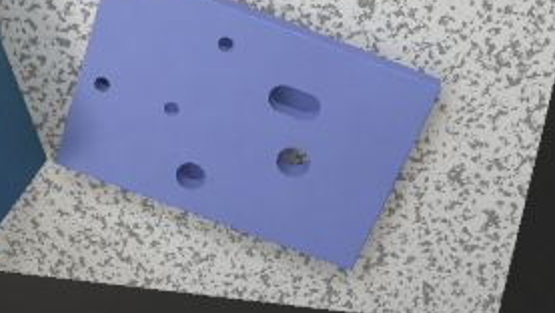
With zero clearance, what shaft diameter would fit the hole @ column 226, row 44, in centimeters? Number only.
0.5
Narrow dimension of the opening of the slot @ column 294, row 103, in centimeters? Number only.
1.0
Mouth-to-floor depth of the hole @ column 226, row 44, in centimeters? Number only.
0.5
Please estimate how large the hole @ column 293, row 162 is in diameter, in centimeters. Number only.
1.2
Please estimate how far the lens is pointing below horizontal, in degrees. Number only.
64
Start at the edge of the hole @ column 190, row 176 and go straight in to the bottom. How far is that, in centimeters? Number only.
0.8
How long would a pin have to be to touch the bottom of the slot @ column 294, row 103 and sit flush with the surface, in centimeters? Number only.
0.8
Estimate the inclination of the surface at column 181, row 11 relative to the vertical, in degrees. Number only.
90
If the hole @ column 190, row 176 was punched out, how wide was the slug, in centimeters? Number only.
1.1
